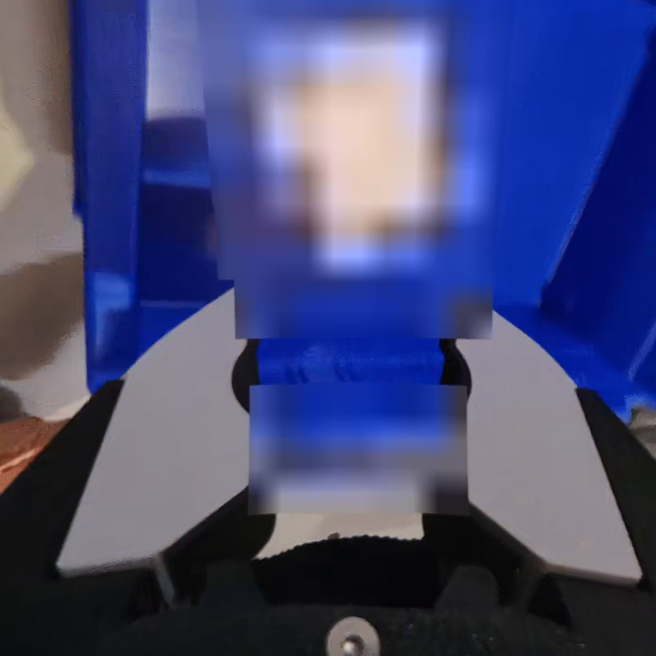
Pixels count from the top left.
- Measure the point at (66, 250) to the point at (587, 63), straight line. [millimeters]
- 307 mm
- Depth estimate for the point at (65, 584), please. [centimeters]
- Roughly 6.1 cm from the viewpoint.
